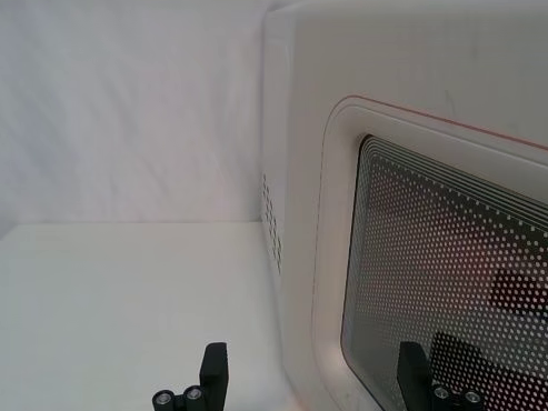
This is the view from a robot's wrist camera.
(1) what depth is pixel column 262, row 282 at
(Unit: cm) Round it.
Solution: 45 cm
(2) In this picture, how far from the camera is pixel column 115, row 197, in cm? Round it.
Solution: 55 cm
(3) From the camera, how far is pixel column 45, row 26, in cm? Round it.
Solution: 47 cm
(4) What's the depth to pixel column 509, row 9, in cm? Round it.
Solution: 11 cm
